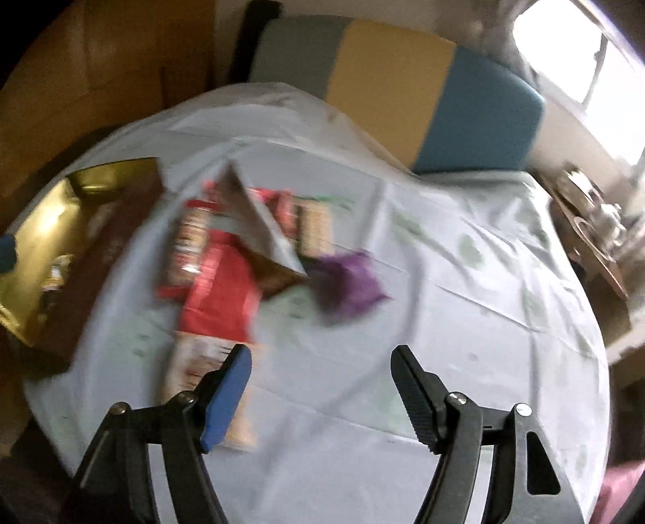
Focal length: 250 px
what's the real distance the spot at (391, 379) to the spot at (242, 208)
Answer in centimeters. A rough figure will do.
Roughly 21 cm.
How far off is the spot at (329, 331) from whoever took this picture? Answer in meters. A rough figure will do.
Roughly 0.21 m.
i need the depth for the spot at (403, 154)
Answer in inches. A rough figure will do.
Roughly 29 in.
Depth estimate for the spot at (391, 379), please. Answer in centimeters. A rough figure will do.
Roughly 19 cm.
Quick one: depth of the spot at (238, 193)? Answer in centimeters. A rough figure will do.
Roughly 24 cm.
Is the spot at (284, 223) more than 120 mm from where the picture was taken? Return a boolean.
True
